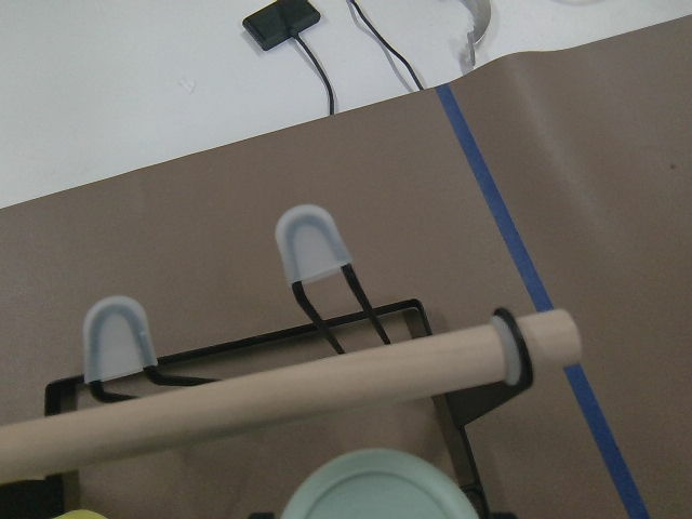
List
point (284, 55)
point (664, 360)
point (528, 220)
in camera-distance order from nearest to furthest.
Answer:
1. point (664, 360)
2. point (528, 220)
3. point (284, 55)

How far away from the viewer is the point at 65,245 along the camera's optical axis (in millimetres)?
351

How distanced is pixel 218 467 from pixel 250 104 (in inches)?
14.17

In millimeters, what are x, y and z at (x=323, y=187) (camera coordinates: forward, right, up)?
(350, -15, 52)

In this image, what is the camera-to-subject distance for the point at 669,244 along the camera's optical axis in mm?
311

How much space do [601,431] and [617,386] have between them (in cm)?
2.8

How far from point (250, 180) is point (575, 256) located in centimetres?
22.3

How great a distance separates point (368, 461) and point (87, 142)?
0.489 metres

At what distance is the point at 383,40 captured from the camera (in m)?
0.536

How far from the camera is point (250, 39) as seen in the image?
21.55 inches

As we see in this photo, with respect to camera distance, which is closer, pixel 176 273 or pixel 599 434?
pixel 599 434

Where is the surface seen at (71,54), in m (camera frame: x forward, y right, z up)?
(0.557, -0.306, 0.231)

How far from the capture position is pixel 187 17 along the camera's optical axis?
56.6 cm

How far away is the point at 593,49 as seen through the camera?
37.4 cm

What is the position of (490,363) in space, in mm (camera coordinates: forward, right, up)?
(119, 34, -24)

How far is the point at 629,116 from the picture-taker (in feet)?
1.145

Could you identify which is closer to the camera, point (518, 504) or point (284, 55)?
point (518, 504)

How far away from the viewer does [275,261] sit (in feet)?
1.091

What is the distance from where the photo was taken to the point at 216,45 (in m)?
0.546

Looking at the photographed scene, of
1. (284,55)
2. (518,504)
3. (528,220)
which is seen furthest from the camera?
(284,55)

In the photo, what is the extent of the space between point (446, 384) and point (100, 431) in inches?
3.28

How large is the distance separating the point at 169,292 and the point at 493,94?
26.7 centimetres

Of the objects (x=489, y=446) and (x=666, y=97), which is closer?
(x=489, y=446)
